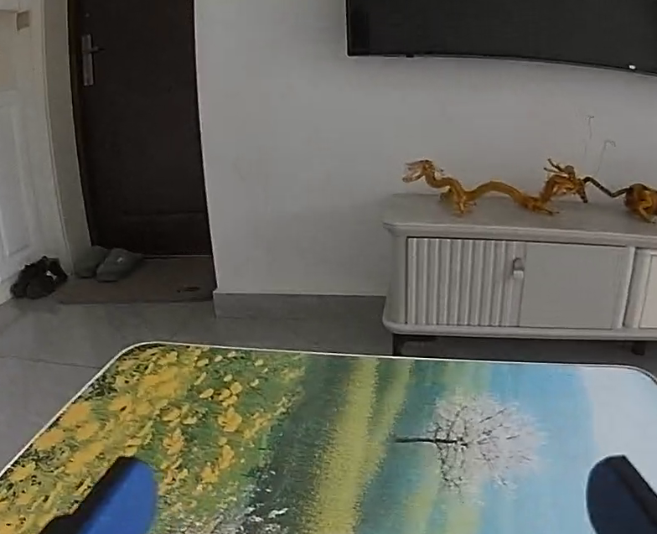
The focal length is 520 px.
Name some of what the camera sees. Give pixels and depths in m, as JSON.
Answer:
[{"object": "dark door", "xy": [137, 63], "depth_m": 2.129}, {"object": "table", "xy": [380, 457], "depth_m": 0.378}]

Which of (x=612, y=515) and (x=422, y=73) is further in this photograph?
(x=422, y=73)

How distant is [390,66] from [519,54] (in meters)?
0.359

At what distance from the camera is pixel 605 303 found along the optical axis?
3.878 ft

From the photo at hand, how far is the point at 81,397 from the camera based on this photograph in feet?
1.569

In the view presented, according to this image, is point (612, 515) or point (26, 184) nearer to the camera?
point (612, 515)

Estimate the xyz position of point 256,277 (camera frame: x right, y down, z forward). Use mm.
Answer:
(-239, 34, 1687)

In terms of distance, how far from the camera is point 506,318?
1.245m

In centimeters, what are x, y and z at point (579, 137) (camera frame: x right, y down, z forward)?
(70.1, -37.9, 130.6)

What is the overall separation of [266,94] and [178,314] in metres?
0.826

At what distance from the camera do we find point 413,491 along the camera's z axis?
338 mm

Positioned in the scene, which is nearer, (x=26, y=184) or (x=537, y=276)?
(x=537, y=276)

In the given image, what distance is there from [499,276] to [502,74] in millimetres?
569

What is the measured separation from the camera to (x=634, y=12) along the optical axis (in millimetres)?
1116

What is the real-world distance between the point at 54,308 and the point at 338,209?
4.267 ft

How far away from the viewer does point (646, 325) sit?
1185 mm

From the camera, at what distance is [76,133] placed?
2287mm

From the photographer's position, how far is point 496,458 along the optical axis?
1.187ft
